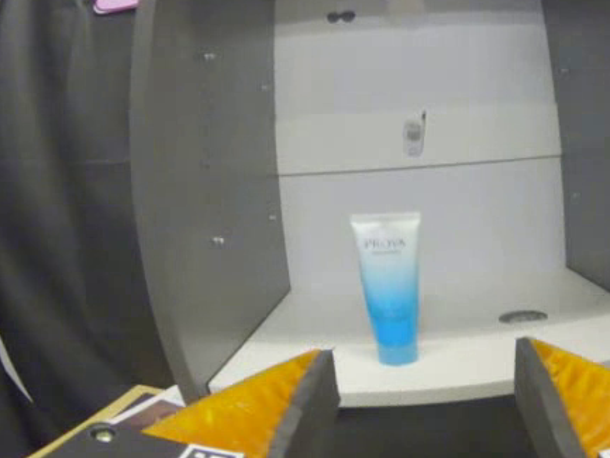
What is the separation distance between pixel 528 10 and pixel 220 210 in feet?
1.759

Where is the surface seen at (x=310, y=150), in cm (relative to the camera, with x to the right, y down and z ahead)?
(0.7, -12.3, 61.7)

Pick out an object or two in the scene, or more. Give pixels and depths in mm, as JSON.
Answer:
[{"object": "white-to-blue tube", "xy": [388, 285], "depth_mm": 353}, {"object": "lowest shelf", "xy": [571, 336], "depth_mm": 338}, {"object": "grey cabinet", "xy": [186, 182], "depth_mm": 358}]

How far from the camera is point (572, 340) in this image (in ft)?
1.078

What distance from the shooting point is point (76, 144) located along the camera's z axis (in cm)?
95.8

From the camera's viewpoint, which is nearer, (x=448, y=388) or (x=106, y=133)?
(x=448, y=388)

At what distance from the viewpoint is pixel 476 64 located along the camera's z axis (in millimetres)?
556

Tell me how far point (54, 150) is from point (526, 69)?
1.026 meters

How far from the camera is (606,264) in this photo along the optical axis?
41.7cm

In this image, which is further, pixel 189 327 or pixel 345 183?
pixel 345 183

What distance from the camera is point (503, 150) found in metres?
0.570

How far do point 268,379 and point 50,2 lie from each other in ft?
4.123

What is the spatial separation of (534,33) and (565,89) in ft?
0.440

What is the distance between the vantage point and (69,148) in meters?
0.961

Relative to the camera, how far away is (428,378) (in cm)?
32.5

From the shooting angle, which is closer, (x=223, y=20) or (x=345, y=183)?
(x=223, y=20)

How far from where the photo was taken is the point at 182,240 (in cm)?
34.8

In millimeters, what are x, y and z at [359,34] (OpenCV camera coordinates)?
(69, -310, 578)
